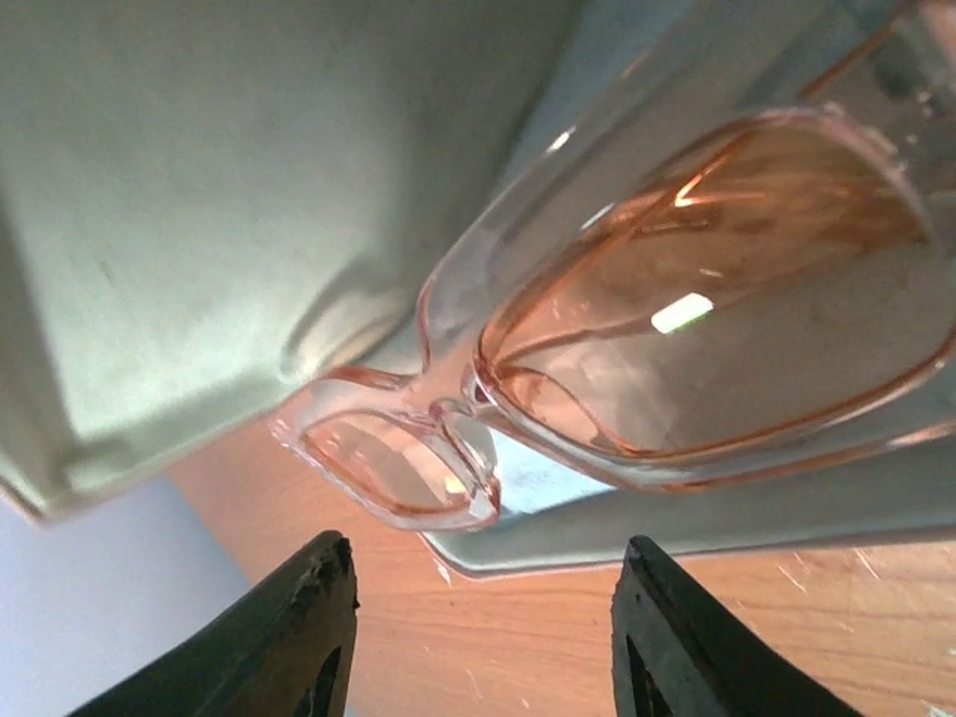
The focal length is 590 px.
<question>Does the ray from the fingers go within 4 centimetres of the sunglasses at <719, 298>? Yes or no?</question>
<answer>no</answer>
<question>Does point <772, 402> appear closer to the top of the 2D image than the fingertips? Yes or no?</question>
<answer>Yes.</answer>
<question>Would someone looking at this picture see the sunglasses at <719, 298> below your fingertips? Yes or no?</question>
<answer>No.</answer>
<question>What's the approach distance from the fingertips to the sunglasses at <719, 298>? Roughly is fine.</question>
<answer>1 centimetre more.</answer>
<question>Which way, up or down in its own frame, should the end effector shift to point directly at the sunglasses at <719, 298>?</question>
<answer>The gripper should go up.</answer>
